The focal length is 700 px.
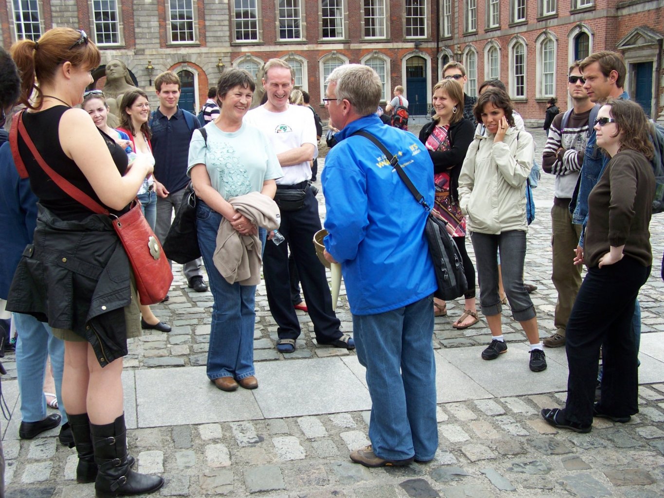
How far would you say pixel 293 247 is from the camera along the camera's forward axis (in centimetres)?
541

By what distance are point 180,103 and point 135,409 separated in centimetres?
3898

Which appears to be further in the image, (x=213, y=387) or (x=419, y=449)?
(x=213, y=387)

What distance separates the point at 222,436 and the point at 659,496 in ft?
7.26

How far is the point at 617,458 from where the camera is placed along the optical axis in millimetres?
3583

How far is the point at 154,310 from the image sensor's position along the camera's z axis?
6.47m

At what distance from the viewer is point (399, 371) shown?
3443 millimetres

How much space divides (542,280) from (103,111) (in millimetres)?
4686

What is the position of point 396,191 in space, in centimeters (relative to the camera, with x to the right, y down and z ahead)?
(31, -28, 333)

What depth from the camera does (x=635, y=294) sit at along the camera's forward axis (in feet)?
12.6

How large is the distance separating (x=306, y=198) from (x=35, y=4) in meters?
39.5

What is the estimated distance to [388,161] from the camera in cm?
332

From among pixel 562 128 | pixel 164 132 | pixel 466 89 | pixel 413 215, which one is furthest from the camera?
pixel 466 89

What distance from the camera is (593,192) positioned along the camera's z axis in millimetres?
3824

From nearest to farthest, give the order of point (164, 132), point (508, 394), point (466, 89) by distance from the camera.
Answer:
point (508, 394)
point (164, 132)
point (466, 89)

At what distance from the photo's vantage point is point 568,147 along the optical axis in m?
5.16

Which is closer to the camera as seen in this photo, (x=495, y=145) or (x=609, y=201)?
(x=609, y=201)

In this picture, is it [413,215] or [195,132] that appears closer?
[413,215]

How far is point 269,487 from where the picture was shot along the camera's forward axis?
10.9 feet

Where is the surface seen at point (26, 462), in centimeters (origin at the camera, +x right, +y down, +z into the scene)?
(-156, 109, 357)

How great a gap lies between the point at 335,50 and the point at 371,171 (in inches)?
1609

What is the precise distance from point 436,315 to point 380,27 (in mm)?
39612

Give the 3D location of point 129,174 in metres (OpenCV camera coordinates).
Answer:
(-0.89, -0.33, 3.07)
